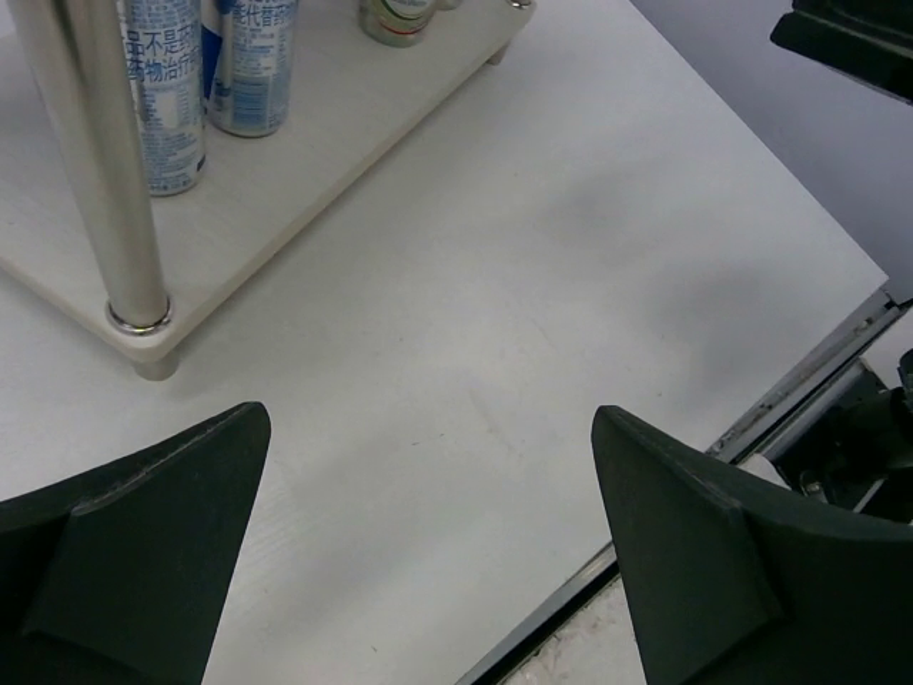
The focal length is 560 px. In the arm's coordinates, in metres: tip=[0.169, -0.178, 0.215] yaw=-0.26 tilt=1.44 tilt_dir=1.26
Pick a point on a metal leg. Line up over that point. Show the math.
Metal leg: pixel (67, 36)
Spot straight below the gripper: (322, 557)
Offset right in the picture ≈ -0.105 m
Offset up in the picture ≈ 0.076 m
Picture right, in the arm's axes = (cos(yaw), sin(yaw)) = (cos(-0.26), sin(-0.26)) = (0.966, -0.257)
Picture up, in the arm's axes = (-sin(yaw), cos(yaw)) = (0.257, 0.966)
Move = offset right × picture right + offset up × picture up = -0.105 × (0.966, -0.257) + 0.076 × (0.257, 0.966) = (-0.082, 0.100) m
New position = tip + move = (0.169, -0.178) + (-0.082, 0.100) = (0.087, -0.078) m
Distance to move = √((-0.082)² + 0.100²) = 0.129 m
Lined up before the move (within 0.02 m)? 0.129 ≥ 0.02, so no
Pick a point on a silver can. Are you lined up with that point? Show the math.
Silver can: pixel (251, 86)
Spot straight below the gripper: (322, 557)
Offset right in the picture ≈ -0.083 m
Offset up in the picture ≈ 0.223 m
Picture right, in the arm's axes = (cos(yaw), sin(yaw)) = (cos(-0.26), sin(-0.26)) = (0.966, -0.257)
Picture up, in the arm's axes = (-sin(yaw), cos(yaw)) = (0.257, 0.966)
Move = offset right × picture right + offset up × picture up = -0.083 × (0.966, -0.257) + 0.223 × (0.257, 0.966) = (-0.023, 0.237) m
New position = tip + move = (0.169, -0.178) + (-0.023, 0.237) = (0.146, 0.059) m
Distance to move = √((-0.023)² + 0.237²) = 0.238 m
Lined up (within 0.02 m)? 0.238 ≥ 0.02, so no
